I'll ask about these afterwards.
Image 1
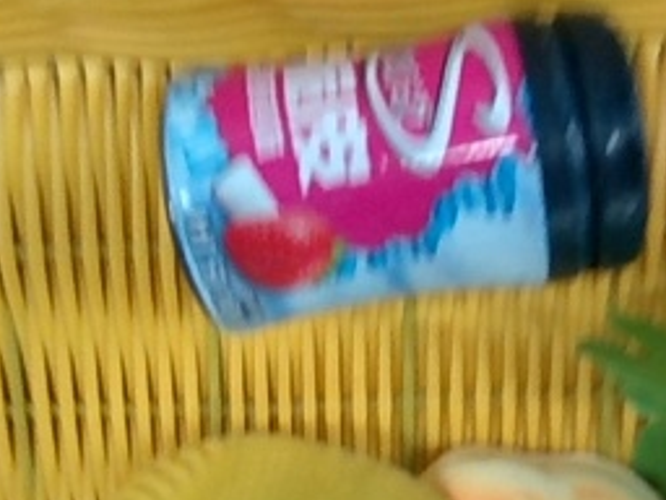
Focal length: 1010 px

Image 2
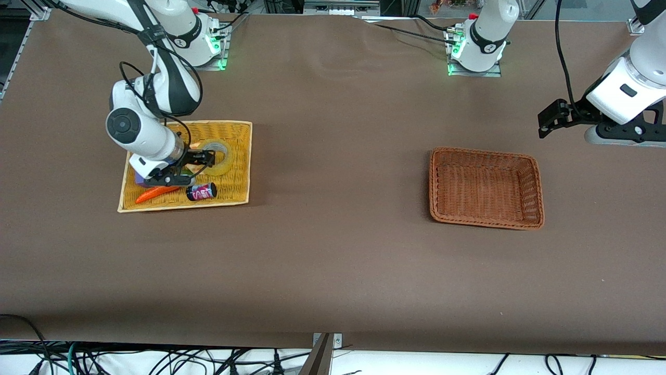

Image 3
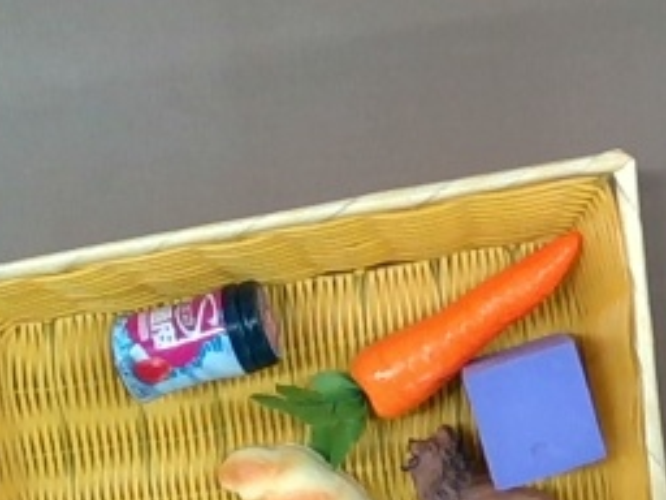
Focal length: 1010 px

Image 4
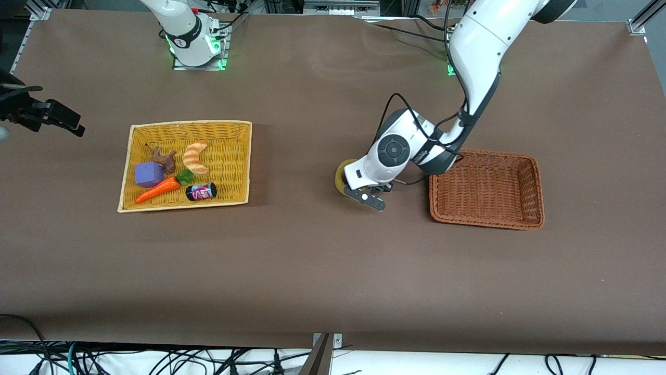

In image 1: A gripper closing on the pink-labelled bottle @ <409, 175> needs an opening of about 4.1 centimetres.
